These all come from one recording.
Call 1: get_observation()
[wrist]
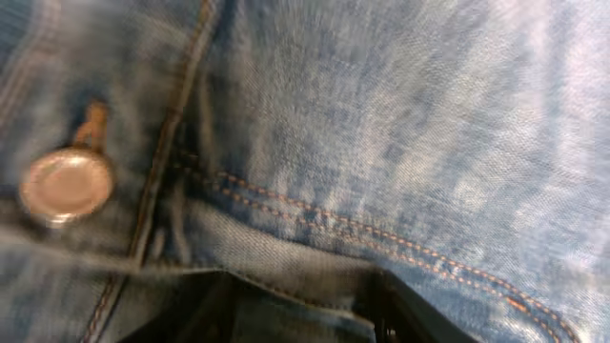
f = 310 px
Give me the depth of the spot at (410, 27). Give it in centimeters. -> Maybe 10.4 cm.
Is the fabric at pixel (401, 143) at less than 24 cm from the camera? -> Yes
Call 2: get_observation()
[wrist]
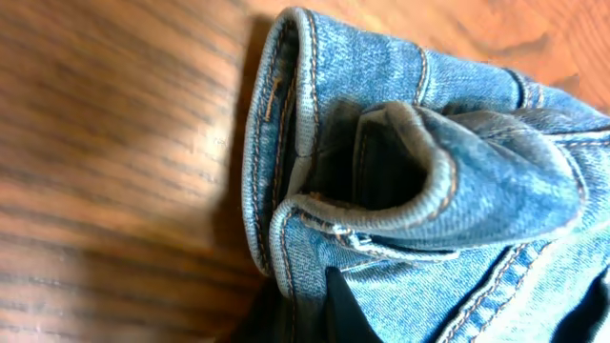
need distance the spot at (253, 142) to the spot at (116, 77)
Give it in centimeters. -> About 3.5 cm, straight-line.
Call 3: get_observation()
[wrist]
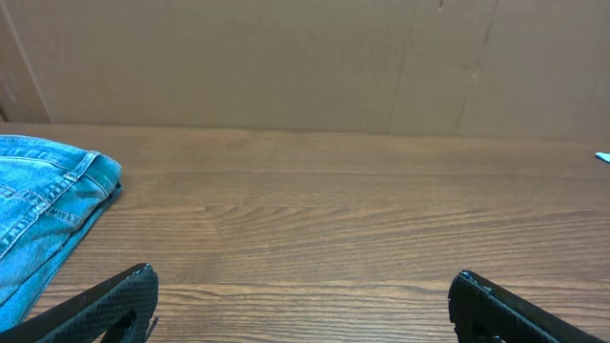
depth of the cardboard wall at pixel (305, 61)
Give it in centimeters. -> 55.2 cm.
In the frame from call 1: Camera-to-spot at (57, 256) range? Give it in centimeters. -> I'd say 9.1 cm.
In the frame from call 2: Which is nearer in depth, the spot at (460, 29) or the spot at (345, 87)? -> The spot at (345, 87) is closer.
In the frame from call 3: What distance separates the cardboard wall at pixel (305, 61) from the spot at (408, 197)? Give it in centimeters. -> Estimated: 29.9 cm.
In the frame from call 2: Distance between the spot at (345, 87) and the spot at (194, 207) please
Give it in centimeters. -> That's roughly 5.1 cm.
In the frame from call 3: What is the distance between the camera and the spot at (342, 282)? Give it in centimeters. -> Close to 30.3 cm.
